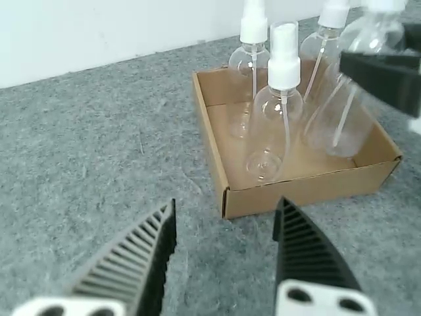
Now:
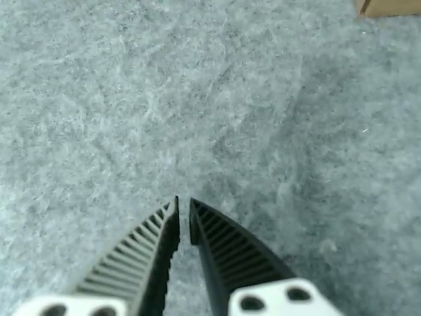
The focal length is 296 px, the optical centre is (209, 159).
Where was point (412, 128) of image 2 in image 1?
[263, 300]
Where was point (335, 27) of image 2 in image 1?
[207, 227]
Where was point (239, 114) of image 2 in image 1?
hidden
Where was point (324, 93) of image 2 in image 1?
[204, 280]
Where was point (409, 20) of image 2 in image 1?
[252, 219]
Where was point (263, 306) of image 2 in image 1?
on the gripper
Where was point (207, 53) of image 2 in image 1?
hidden
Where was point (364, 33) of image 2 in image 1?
[226, 230]
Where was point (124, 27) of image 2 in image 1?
[53, 239]
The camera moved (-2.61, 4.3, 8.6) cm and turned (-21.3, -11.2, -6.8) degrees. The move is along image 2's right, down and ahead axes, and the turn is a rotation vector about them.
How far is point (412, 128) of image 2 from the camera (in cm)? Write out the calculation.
Match in image 1: (263, 300)
Lens distortion: small
Corrected for the turn = (263, 300) rotated by (21.3, 11.2, 6.8) degrees = (307, 192)
Shift in x = 307 - 412 = -105 px
Pixels from centre = 307 - 209 = 98 px
Depth = (focal length * move right - pixels from centre * move ahead) / shift = (296 * (-2.61) - 98 * 8.6) / (-105) = (-772.56 - 842.8) / (-105) = -1615.36 / (-105) = 15.4 cm
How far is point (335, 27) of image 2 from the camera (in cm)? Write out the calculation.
Match in image 1: (207, 227)
Lens distortion: small
Corrected for the turn = (207, 227) rotated by (21.3, 11.2, 6.8) degrees = (264, 118)
Shift in y = 118 - 27 = 91 px
Pixels from centre = 118 - 159 = -41 px
Depth = (focal length * move down - pixels from centre * move ahead) / shift = (296 * 4.3 - (-41) * 8.6) / 91 = (1272.8 - (-352.6)) / 91 = 1625.4 / 91 = 17.9 cm
